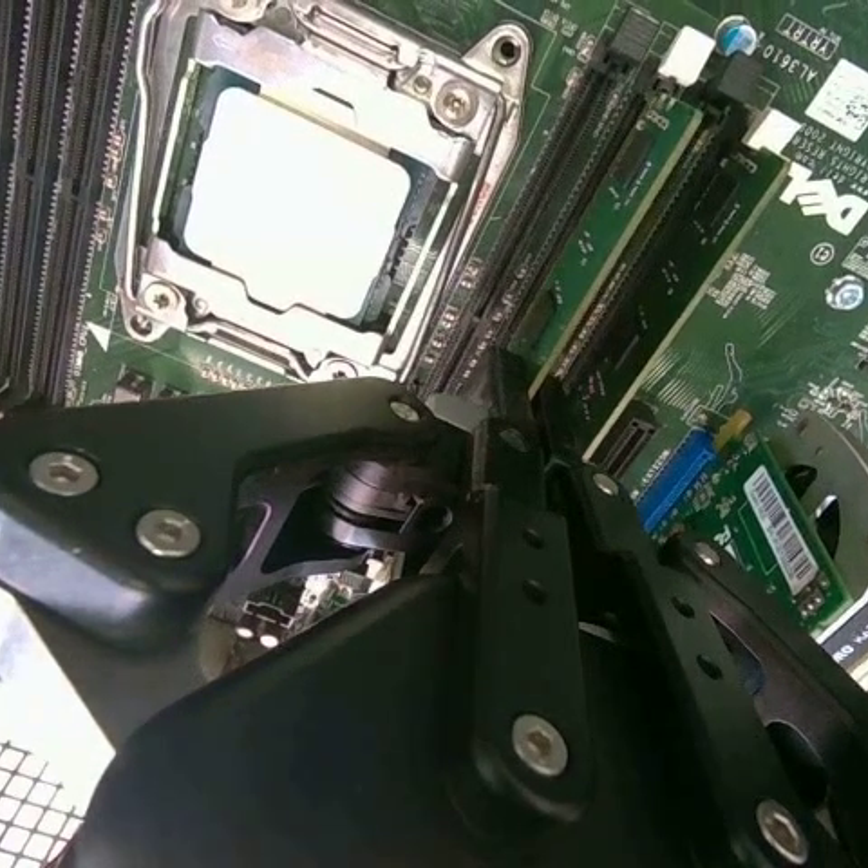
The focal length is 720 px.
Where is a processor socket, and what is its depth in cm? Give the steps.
Pixel: (324, 172)
Edges: (134, 167), (482, 211)
Span in the image = sqrt((482 - 134)^2 + (211 - 167)^2) = 351 px
Physical span ≈ 7.8 cm
Distance from the camera = focal length * physical span / span in the image = 720 * 7.8 / 351 = 16.0 cm
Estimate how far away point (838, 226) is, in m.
0.157
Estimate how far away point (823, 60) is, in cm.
14.0
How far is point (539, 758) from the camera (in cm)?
6.4
